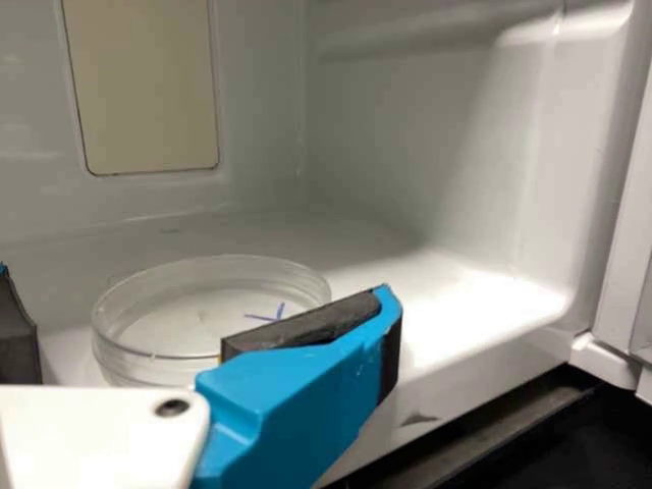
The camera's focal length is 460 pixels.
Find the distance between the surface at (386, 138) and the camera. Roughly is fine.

33 cm.

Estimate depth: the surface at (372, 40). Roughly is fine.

32 cm.

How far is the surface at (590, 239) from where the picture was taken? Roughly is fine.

22 cm.

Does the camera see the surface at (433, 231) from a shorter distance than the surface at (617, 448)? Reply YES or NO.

NO.

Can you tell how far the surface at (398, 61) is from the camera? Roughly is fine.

30 cm.

